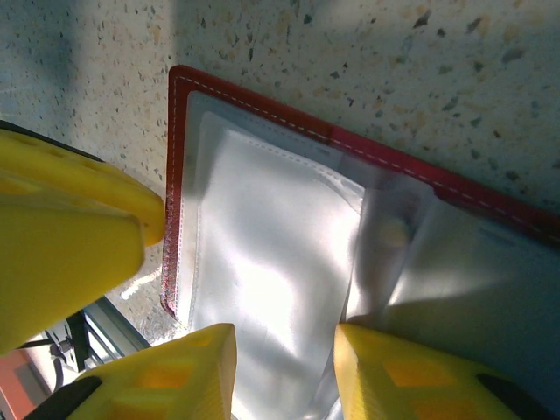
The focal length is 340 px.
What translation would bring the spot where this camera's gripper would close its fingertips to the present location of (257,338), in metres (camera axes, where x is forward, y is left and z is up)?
(0.022, 0.009, -0.007)

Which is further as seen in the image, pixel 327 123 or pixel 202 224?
pixel 202 224

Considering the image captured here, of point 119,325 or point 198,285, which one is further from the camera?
point 119,325

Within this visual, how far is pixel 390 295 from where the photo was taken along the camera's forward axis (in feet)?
0.26

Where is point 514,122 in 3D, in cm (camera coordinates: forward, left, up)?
(5.9, -4.0, 1.6)

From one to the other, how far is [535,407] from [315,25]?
0.08 metres

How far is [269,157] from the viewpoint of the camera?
91mm

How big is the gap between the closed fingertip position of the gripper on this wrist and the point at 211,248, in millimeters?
43

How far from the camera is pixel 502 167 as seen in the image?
0.06 m

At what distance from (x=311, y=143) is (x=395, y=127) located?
20 mm

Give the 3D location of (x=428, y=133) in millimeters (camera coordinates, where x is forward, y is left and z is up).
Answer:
(68, -29, 16)

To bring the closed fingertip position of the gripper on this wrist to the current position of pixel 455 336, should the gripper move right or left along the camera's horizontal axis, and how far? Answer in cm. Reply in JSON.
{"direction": "right", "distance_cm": 3.6}

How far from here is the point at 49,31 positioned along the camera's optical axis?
165 millimetres

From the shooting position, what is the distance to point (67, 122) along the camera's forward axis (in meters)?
0.18

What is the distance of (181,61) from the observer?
0.11m

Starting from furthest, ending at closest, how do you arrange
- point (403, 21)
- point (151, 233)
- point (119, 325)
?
1. point (119, 325)
2. point (151, 233)
3. point (403, 21)

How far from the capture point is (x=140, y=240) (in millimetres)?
85

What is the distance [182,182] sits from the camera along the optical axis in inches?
4.85

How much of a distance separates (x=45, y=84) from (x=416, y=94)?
204 mm

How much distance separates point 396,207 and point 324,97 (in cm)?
3.1

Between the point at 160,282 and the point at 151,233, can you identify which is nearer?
the point at 151,233

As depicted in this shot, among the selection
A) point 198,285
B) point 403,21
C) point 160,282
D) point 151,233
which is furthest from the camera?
point 160,282

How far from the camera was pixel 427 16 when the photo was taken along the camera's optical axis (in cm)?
6.2

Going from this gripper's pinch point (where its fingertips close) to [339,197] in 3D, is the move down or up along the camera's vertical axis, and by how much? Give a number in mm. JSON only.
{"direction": "up", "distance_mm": 38}

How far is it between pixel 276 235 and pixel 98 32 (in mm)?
115

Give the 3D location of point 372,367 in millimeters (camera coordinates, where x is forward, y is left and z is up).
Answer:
(66, -18, -30)

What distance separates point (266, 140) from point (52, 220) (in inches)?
2.06
